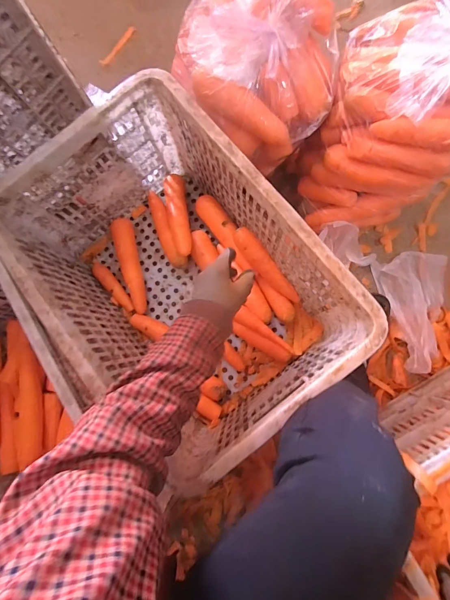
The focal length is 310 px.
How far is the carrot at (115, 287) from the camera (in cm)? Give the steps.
Endpoints: (93, 263), (133, 311)
Real size ≈ 13.7 cm
Size in the image = √((133 - 93)² + (311 - 263)²) = 62 px
Distance from the camera = focal length · real size / size in the image = 310 · 13.7 / 62 = 68.5 cm
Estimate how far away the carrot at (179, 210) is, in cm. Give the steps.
Endpoints: (173, 174), (183, 257)
Real size ≈ 17.5 cm
Size in the image = √((183 - 173)² + (257 - 174)²) = 84 px
Distance from the camera = focal length · real size / size in the image = 310 · 17.5 / 84 = 64.6 cm
